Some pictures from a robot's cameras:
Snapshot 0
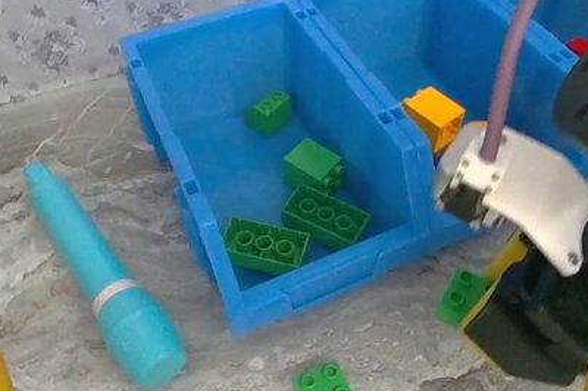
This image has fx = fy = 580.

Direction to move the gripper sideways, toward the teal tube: left.
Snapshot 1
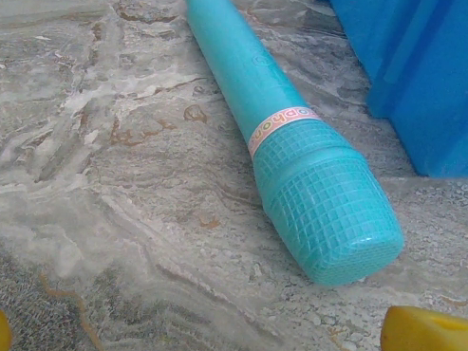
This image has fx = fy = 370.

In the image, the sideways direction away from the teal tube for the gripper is left.
